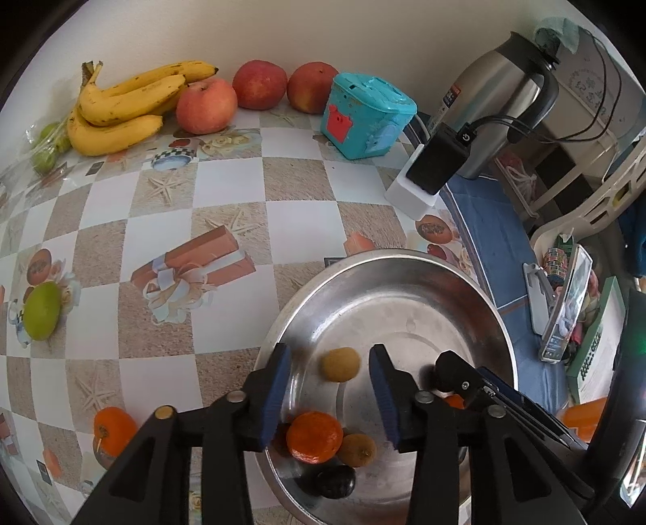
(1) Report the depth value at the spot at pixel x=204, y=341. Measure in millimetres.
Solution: 155 millimetres.
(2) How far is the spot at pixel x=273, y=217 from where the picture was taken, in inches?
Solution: 8.0 inches.
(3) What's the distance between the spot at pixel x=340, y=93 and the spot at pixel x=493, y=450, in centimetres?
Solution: 28.9 centimetres.
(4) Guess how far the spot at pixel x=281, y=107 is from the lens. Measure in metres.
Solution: 0.274 metres.
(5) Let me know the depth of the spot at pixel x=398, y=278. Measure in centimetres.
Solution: 19.5 centimetres.
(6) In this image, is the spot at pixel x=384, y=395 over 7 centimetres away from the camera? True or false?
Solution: True.
